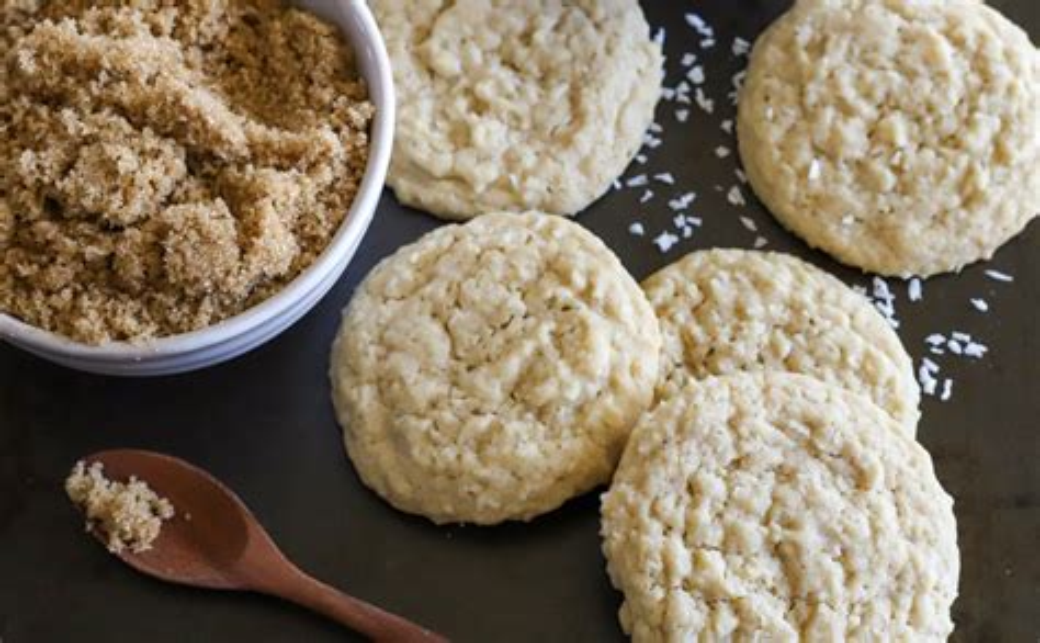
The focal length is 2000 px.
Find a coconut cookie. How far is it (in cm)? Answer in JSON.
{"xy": [780, 519], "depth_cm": 42.5}
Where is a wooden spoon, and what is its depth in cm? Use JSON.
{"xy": [235, 547], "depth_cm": 44.6}
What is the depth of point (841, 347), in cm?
45.4
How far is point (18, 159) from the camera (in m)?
0.409
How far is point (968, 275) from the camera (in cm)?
48.4
